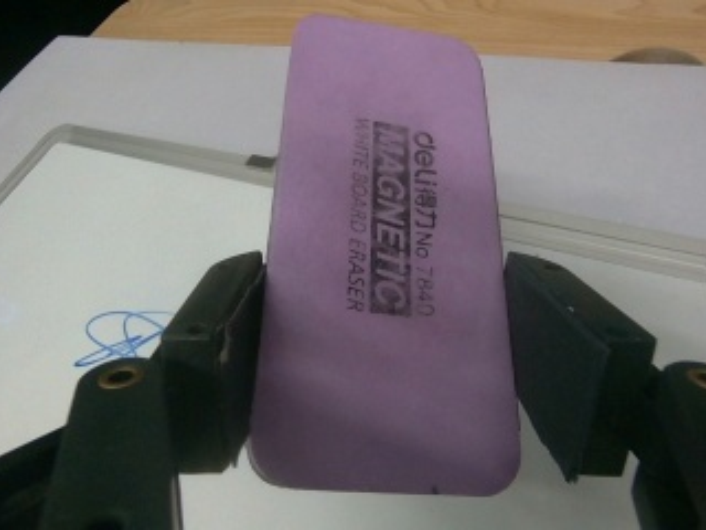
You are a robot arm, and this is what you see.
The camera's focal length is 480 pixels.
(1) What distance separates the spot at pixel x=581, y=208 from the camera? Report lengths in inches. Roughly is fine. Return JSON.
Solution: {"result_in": 8}
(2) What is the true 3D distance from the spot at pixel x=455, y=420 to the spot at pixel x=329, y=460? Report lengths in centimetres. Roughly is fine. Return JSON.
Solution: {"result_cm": 2}
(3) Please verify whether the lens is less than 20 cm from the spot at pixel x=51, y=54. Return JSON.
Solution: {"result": false}
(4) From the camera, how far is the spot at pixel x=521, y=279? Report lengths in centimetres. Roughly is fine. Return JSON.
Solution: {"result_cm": 9}
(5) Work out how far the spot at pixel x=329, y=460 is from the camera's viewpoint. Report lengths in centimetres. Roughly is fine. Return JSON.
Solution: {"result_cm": 8}
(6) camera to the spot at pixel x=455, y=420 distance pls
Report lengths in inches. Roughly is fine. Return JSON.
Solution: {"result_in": 3}
